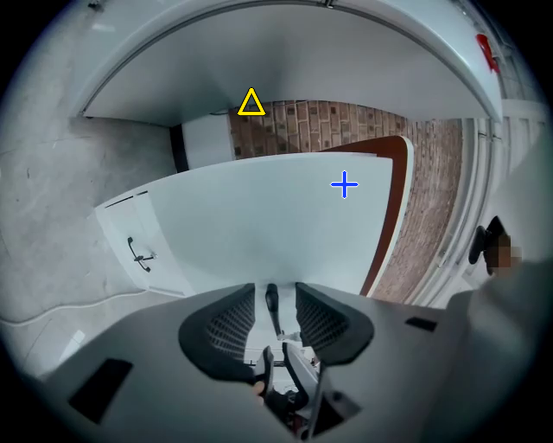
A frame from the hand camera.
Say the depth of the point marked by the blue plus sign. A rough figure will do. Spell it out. seventy-nine millimetres
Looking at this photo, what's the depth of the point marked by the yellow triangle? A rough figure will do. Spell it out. four hundred ninety-five millimetres
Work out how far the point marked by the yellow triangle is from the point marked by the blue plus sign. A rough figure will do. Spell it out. seven hundred six millimetres
